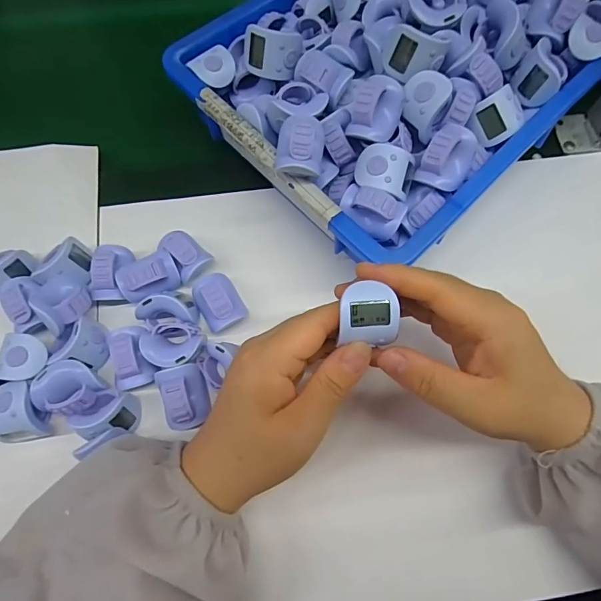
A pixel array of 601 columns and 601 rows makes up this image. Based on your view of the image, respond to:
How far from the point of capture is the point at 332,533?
0.266 metres

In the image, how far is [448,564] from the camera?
25.2cm

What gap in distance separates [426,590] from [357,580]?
0.134ft

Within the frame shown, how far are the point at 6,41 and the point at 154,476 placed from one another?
143.0 cm

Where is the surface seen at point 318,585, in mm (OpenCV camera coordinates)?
(11, 174, 252)

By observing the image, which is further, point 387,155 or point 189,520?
point 387,155

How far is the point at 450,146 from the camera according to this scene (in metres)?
0.257

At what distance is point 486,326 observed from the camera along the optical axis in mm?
202

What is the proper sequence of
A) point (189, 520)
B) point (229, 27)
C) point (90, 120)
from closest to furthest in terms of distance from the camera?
point (189, 520) < point (229, 27) < point (90, 120)

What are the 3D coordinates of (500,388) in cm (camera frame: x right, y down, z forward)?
(9.8, 4.3, 20.2)

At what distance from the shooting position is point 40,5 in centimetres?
114.3

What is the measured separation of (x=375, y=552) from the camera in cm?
26.0

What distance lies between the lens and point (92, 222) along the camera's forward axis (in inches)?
12.98

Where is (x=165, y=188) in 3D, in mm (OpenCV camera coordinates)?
(-522, -432, 1602)

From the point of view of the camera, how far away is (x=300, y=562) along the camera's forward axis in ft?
0.844

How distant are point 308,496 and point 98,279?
20.6 centimetres

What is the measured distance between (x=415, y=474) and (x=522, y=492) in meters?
0.063

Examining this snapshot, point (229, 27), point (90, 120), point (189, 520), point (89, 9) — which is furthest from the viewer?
point (90, 120)

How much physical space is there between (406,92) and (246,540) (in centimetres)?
30.1

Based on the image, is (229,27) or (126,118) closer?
(229,27)

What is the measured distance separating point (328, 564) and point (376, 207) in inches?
8.85

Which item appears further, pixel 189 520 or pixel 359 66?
pixel 359 66

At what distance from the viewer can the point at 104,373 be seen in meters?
0.293
